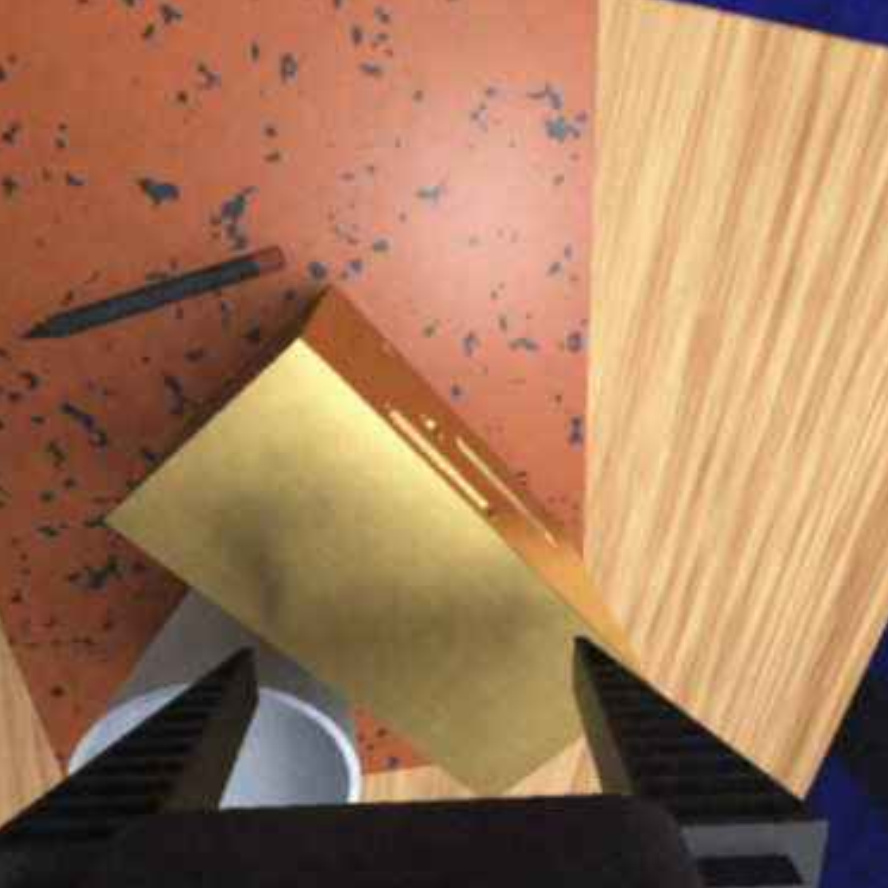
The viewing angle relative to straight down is 24 deg.
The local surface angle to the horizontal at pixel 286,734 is 83 deg.
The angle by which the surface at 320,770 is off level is 83 deg.
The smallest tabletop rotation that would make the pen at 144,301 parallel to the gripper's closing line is 15 deg.
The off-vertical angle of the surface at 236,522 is 90 deg.
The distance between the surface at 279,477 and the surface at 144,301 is 12 cm.
